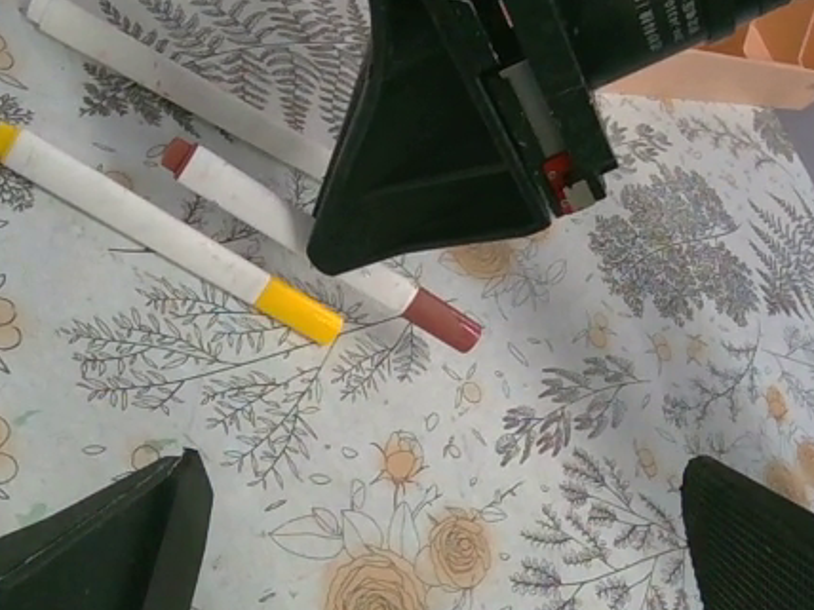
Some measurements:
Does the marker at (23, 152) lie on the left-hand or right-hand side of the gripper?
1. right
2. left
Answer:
2. left
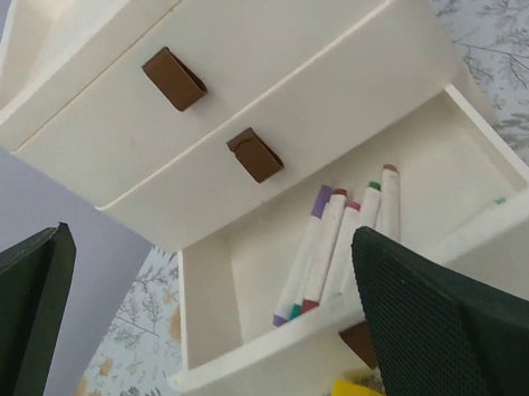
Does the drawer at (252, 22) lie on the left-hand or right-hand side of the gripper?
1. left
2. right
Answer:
2. right
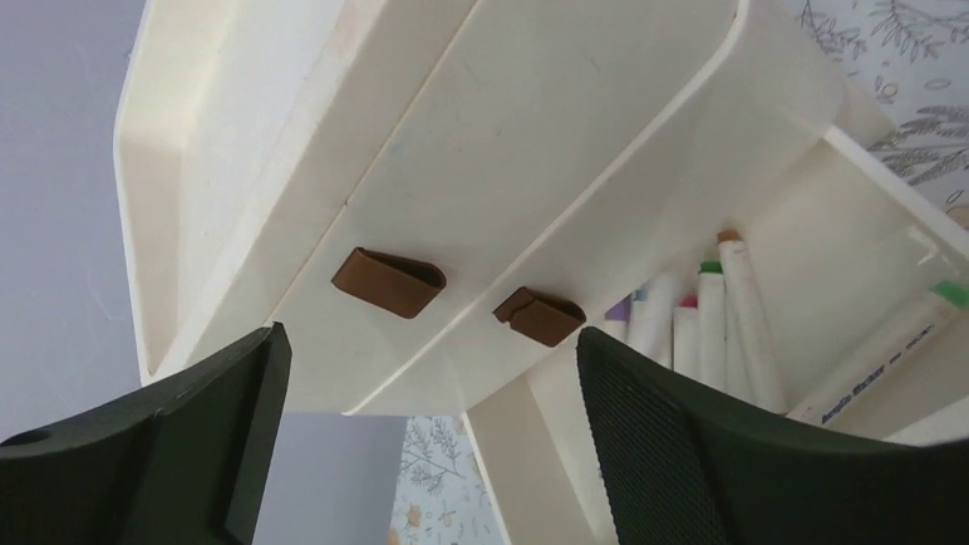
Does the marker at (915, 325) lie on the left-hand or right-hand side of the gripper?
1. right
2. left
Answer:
1. right
